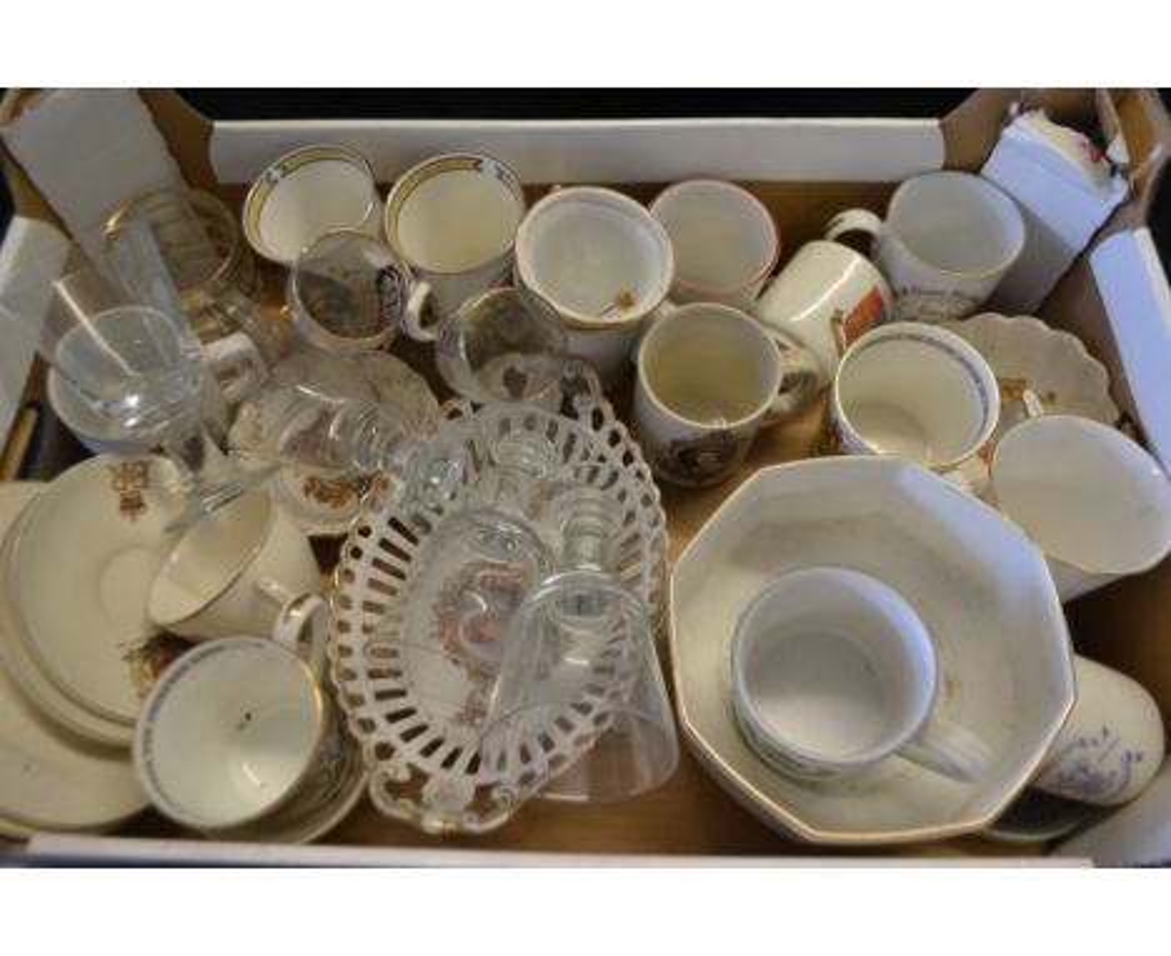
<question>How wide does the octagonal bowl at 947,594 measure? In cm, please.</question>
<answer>19.6</answer>
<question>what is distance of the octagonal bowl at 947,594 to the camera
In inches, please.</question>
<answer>24.5</answer>
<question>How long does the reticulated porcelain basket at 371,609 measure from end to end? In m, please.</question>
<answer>0.220</answer>
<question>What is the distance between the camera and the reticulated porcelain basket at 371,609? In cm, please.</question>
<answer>61.3</answer>
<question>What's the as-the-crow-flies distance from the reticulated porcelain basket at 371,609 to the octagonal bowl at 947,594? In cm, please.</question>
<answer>28.9</answer>
